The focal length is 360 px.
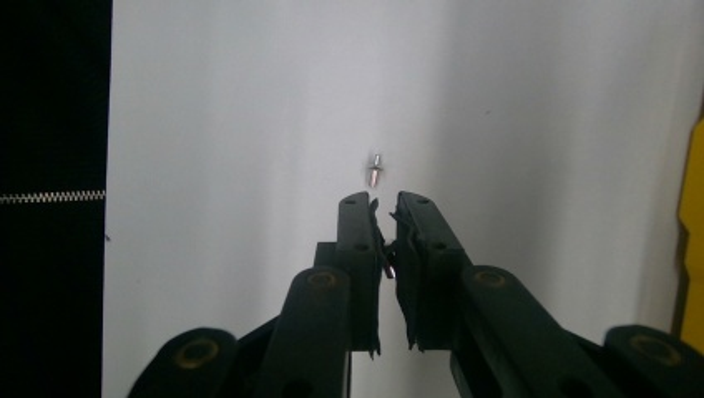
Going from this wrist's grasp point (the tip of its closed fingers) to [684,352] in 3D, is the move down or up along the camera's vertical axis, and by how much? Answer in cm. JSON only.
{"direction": "down", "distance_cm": 1.7}

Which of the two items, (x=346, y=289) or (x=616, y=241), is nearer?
(x=346, y=289)

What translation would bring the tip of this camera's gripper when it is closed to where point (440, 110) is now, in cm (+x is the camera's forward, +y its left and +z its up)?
(7.9, -3.9, 5.3)

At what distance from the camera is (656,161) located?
197mm

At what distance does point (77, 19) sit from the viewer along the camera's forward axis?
0.619ft

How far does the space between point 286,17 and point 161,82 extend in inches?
2.86

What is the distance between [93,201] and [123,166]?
3.1cm

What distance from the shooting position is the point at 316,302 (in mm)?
68

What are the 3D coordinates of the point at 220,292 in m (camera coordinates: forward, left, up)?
(0.197, 0.072, -0.051)

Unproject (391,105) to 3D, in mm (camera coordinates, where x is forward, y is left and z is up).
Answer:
(190, -21, 49)

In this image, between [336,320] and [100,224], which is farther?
[100,224]

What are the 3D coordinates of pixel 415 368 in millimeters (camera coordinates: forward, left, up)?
(204, -37, -97)

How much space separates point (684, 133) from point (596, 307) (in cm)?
10.7

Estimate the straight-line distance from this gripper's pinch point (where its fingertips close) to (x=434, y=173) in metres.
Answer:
0.091

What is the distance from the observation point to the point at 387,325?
0.661 feet

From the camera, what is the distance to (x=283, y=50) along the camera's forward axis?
186 mm

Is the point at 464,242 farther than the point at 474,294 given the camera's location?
Yes

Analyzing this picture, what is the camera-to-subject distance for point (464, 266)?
0.079 meters

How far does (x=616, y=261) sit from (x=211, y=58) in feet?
0.809

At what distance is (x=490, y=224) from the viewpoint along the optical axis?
19.7 centimetres

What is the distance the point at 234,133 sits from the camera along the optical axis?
0.621ft

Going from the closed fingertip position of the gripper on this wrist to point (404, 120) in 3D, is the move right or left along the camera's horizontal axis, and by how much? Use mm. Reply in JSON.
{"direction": "right", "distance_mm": 19}

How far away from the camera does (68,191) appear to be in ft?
0.646

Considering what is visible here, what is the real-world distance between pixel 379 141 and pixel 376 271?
0.384ft

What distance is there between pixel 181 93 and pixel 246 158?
0.047m
